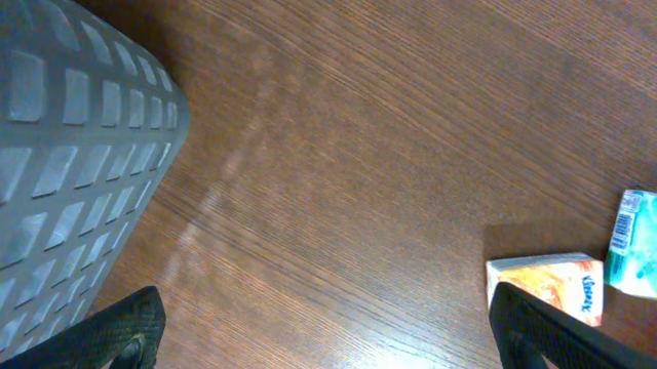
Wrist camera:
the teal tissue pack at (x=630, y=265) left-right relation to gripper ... Right
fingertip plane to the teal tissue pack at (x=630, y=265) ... 119 millimeters
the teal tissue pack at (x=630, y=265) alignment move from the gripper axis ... Right by 219 millimeters / down by 86 millimeters
